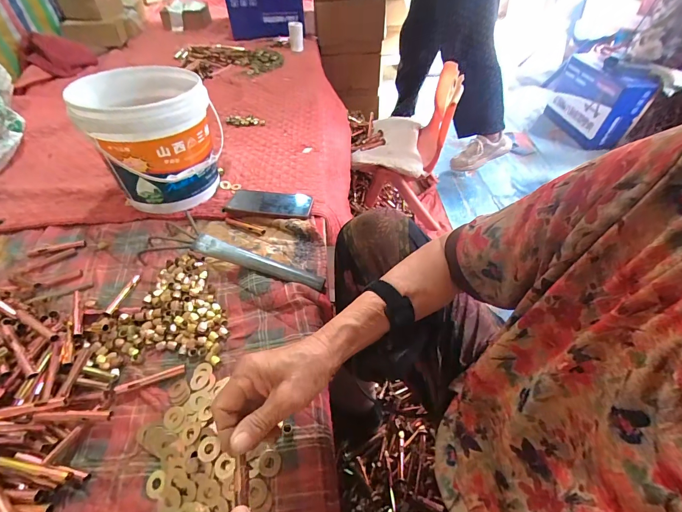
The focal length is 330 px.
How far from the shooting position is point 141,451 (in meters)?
0.376

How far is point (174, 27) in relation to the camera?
1787 millimetres

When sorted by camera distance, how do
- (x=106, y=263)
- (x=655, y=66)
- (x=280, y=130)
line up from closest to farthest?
(x=106, y=263)
(x=280, y=130)
(x=655, y=66)

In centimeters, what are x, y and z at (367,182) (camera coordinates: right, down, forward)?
(9.8, -27.0, 120.4)

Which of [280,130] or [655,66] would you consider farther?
[655,66]

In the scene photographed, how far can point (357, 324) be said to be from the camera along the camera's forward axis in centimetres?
33.0

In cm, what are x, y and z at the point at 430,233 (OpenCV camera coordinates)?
(34.3, -8.6, 125.6)

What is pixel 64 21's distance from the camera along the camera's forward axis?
54.30 inches

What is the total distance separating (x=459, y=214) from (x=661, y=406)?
1258 mm

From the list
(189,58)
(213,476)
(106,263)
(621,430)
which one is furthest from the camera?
(189,58)

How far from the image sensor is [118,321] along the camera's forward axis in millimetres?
480

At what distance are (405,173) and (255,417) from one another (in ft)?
3.265

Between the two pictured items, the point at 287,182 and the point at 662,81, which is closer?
the point at 287,182

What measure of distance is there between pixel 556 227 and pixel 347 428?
62.9 cm

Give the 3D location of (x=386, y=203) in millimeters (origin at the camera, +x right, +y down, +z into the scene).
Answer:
(183, -212, 1313)

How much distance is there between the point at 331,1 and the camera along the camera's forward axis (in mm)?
1418

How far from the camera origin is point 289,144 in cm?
81.6

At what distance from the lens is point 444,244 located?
39.2 centimetres

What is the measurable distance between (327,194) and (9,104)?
3.260ft

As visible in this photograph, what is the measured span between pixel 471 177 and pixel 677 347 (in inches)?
57.22

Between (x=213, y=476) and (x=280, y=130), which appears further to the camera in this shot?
(x=280, y=130)

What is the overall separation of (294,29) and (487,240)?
1381mm

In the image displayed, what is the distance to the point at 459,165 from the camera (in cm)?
151.0
